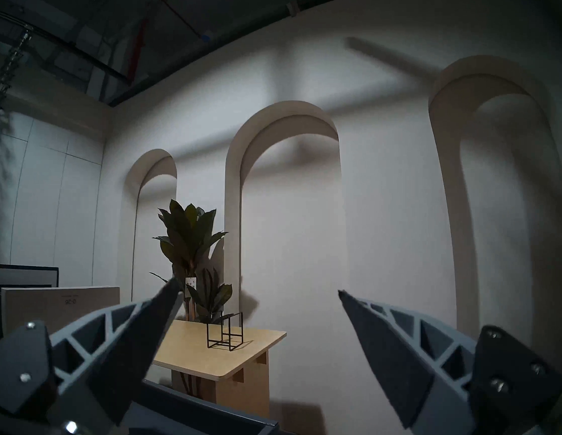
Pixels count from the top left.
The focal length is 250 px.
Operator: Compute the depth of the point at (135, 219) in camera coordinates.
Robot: It's roughly 233.8 cm from the lens.
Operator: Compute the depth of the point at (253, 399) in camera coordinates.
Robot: It's roughly 99.1 cm from the lens.
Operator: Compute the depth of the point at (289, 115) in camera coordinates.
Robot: It's roughly 178.9 cm from the lens.
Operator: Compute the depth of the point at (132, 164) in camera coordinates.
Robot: It's roughly 222.1 cm from the lens.
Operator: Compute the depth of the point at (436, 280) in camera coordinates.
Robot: It's roughly 109.1 cm from the lens.
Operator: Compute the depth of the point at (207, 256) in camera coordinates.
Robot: It's roughly 163.7 cm from the lens.
